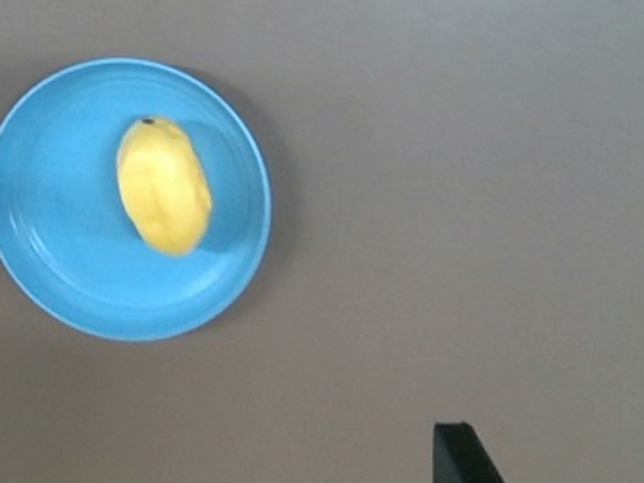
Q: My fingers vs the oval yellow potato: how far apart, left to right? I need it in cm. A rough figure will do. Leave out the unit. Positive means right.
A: -5
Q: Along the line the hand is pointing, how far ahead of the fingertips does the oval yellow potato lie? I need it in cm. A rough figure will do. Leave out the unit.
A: 30
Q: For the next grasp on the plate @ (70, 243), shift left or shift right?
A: left
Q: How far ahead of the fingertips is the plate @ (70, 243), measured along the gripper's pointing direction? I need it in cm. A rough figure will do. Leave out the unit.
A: 37
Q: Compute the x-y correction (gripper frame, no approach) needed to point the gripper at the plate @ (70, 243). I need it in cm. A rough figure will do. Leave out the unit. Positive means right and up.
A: (-12, -4)
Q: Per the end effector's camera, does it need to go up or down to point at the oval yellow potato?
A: up
